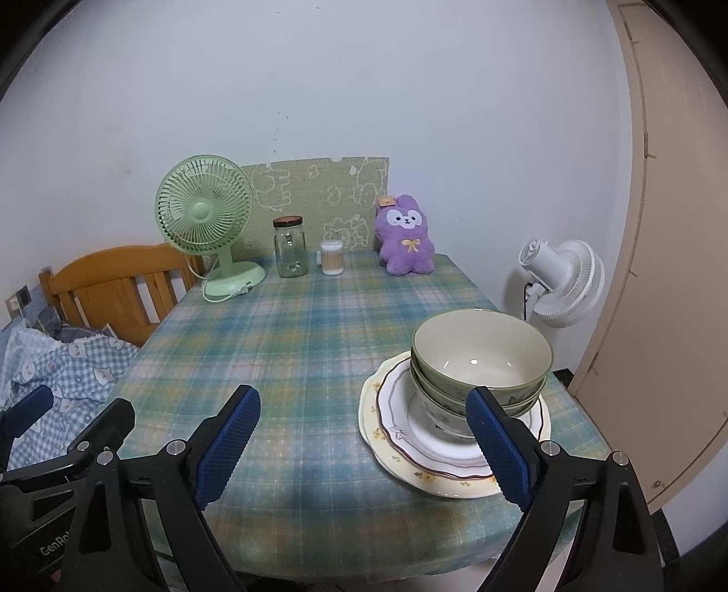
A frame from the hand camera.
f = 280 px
- Would sliding the purple plush toy a little leftward in the image bring it nearer to the jar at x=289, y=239?
- Yes
- If the purple plush toy shifted slightly right in the frame, would the horizontal distance between the purple plush toy and the jar shrink?
- No
